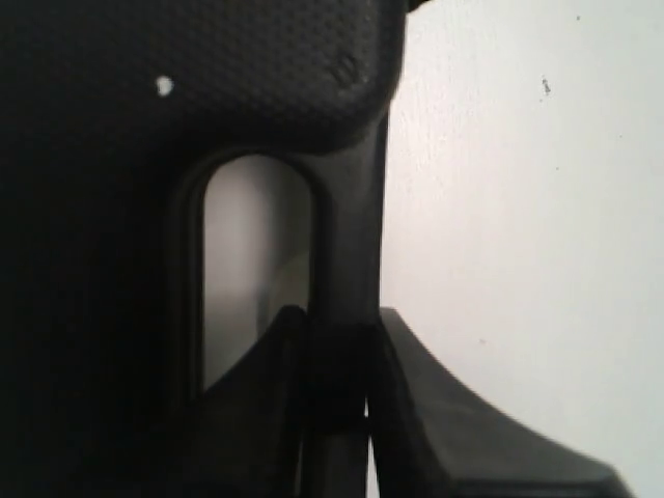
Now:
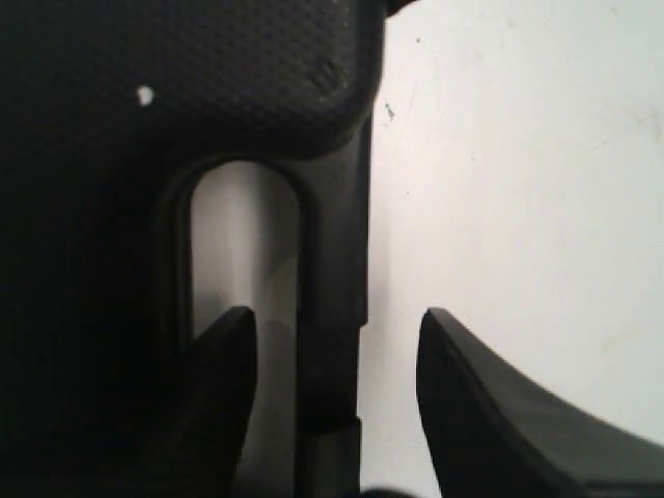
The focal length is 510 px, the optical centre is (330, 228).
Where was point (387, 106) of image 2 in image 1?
[543, 82]
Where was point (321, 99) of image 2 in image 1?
moved
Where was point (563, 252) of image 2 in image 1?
out of view
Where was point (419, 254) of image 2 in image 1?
[561, 229]
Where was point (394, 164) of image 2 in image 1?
[545, 139]
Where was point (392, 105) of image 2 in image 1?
[548, 81]
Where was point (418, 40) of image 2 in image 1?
[578, 19]
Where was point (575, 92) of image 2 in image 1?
out of view
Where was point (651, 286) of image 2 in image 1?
out of view
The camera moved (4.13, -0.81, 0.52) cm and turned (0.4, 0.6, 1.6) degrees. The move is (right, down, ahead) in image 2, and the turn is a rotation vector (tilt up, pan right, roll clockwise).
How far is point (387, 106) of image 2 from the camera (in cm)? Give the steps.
Same point in image 1: (543, 82)
Lens distortion: small
With the camera's turn undone = (543, 82) rotated by (-0.4, -0.6, -1.6) degrees = (532, 81)
Parallax in x = 532 − 387 = 145 px
Pixels from centre = 532 − 330 = 202 px
Depth = (focal length × move right − pixels from centre × move ahead) / parallax = (510 × 4.13 − 202 × 0.52) / 145 = (2106.3 − 105.04) / 145 = 2001.26 / 145 = 13.8 cm
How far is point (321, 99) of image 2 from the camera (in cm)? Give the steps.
Same point in image 1: it moved, so can't triangulate
Depth ≈ 8.0 cm
